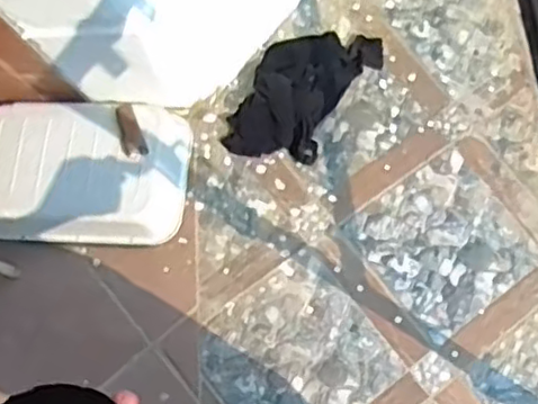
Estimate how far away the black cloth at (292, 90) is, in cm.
143.9
